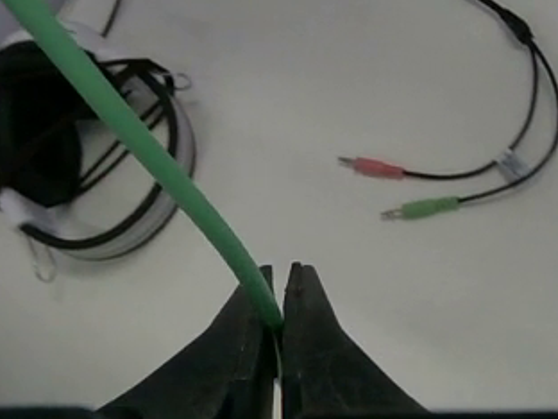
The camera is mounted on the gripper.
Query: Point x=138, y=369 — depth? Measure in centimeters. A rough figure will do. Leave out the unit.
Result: 48
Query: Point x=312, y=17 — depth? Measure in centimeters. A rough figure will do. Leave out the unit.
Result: 53
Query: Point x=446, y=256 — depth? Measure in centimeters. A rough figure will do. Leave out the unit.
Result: 40
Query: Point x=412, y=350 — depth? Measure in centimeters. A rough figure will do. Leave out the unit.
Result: 38
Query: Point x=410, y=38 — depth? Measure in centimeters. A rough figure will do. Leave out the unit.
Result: 48
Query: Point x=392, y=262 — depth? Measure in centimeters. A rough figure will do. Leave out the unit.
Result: 41
